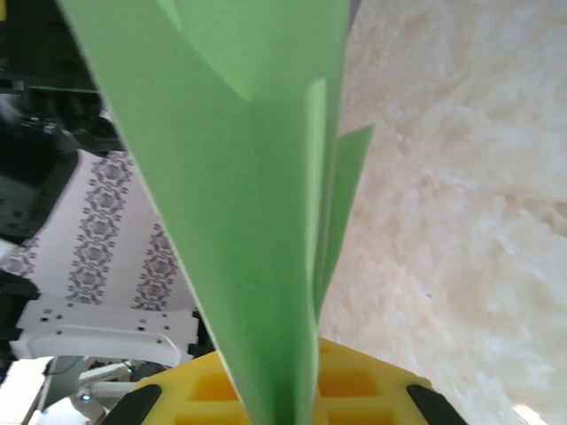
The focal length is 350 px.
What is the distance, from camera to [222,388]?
0.073 meters

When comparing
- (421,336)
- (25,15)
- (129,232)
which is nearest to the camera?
(25,15)

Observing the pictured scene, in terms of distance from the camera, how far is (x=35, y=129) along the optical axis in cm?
19.5

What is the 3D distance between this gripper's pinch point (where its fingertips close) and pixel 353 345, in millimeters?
315

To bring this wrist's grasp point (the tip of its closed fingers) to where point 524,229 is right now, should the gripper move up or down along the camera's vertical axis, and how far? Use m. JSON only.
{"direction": "up", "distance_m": 0.026}

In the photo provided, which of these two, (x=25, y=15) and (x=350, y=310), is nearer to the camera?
(x=25, y=15)

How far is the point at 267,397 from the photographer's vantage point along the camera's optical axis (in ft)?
0.198

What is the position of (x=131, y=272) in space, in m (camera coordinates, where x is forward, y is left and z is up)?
(0.731, 0.320, -0.118)

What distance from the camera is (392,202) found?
38.0 cm

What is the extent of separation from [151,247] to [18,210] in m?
0.514

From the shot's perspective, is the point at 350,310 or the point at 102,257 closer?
the point at 350,310

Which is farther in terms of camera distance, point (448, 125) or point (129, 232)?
point (129, 232)

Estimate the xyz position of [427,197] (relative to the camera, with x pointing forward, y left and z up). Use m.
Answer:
(0.332, -0.137, 0.018)

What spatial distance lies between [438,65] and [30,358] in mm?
553

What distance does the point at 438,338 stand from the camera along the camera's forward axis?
0.910 ft

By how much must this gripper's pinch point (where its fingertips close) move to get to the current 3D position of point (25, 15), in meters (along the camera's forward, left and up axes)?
(0.034, 0.096, 0.109)

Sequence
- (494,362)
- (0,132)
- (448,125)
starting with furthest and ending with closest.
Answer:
(448,125), (494,362), (0,132)

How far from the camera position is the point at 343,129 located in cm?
54.6

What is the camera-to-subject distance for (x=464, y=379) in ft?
0.811

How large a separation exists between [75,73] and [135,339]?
0.363m

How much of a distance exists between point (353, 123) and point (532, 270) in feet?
1.150

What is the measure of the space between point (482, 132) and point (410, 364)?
20.6 centimetres

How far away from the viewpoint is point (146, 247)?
71.9 centimetres

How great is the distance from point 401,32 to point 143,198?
52.8 centimetres

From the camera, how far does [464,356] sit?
0.252 metres

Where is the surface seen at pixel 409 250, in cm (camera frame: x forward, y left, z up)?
(33.5, -12.2, -3.3)

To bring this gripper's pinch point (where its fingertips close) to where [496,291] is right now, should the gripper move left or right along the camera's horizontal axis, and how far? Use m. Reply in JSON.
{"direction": "right", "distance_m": 0.148}
